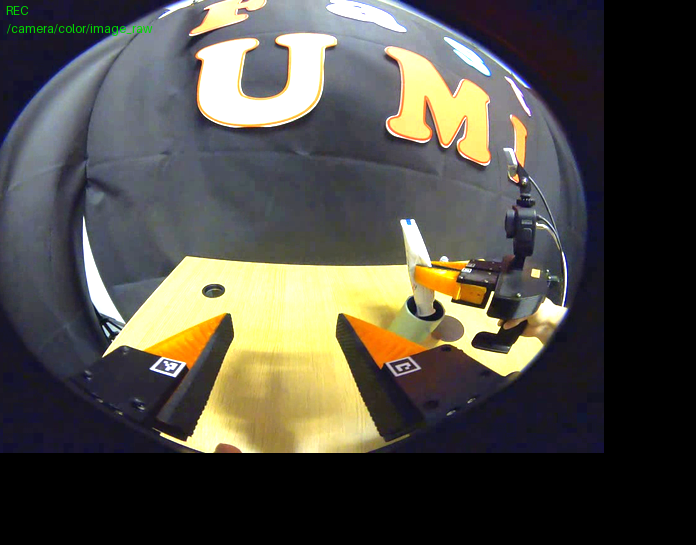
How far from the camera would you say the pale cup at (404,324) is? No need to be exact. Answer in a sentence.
From where the picture was taken, the pale cup at (404,324) is about 26 centimeters away.

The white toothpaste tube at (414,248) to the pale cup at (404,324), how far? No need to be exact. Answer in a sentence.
The white toothpaste tube at (414,248) and the pale cup at (404,324) are 15 centimeters apart.

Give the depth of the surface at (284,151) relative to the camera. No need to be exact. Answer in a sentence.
By my estimate, the surface at (284,151) is 38 centimeters from the camera.

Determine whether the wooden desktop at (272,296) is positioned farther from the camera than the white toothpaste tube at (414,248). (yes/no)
yes

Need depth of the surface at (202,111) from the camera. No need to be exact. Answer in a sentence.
The z-distance from the camera to the surface at (202,111) is 32 centimeters.

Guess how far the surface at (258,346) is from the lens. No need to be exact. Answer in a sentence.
The scene depth at the surface at (258,346) is 28 centimeters.

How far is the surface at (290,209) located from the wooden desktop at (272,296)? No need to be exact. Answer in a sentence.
distance from the surface at (290,209) to the wooden desktop at (272,296) is roughly 23 centimeters

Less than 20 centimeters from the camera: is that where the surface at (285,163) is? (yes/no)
no

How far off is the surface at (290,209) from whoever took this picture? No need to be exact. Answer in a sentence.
By my estimate, the surface at (290,209) is 46 centimeters from the camera.

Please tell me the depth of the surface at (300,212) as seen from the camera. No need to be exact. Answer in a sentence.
The estimated depth of the surface at (300,212) from the camera is 46 centimeters.

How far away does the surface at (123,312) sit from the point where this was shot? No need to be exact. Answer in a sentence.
The surface at (123,312) is at a depth of 34 centimeters.

